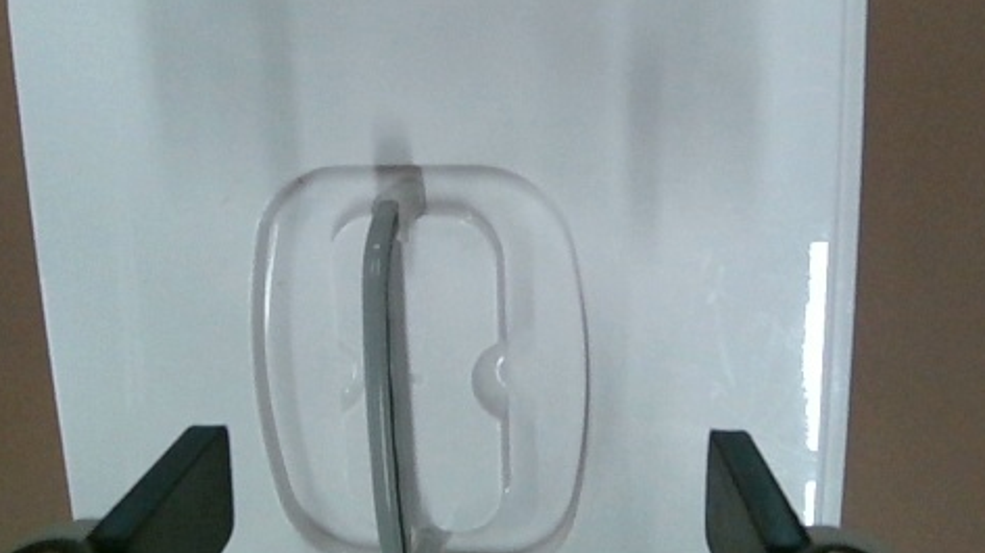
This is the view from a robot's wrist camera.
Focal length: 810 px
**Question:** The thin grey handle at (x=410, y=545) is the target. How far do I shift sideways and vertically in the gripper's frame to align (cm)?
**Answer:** Go 2.3 centimetres to the left and 5.7 centimetres down.

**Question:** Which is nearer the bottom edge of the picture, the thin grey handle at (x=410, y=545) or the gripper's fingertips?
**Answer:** The thin grey handle at (x=410, y=545) is closer to the bottom edge than the gripper's fingertips.

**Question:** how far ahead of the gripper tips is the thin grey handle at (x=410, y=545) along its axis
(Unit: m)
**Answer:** Estimated 0.071 metres.

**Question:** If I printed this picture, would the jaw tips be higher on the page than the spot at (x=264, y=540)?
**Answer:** Yes.

